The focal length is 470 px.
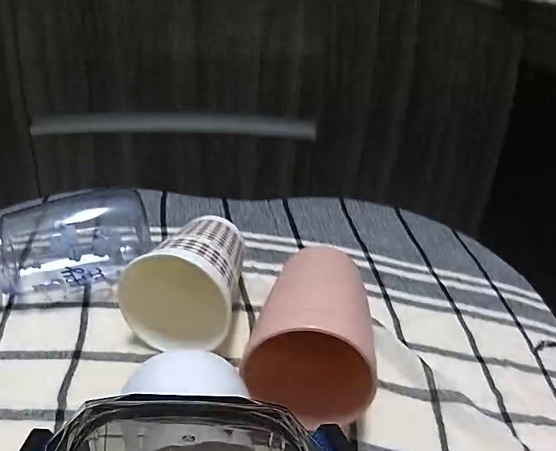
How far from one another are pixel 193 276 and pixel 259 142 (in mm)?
715

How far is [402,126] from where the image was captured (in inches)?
37.47

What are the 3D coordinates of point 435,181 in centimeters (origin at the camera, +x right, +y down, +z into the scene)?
(35.5, -10.7, 101.2)

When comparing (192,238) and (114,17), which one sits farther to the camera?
(114,17)

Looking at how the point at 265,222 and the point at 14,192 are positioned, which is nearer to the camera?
the point at 265,222

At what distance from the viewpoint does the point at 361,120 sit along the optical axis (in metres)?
0.943

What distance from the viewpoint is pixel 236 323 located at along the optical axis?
1.072ft

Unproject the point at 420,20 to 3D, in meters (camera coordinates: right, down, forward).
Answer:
(0.294, -0.413, 0.840)

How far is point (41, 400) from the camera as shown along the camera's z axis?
0.242 metres

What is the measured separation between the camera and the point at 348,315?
0.803ft

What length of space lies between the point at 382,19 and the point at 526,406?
0.762 metres

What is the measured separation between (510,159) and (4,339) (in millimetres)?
961

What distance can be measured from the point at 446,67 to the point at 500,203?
0.305 m

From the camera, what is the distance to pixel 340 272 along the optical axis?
11.31 inches

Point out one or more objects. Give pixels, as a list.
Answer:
- salmon-pink plastic tumbler (311,340)

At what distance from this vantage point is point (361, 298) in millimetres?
279

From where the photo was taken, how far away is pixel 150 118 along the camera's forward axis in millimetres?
914

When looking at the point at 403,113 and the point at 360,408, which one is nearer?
the point at 360,408
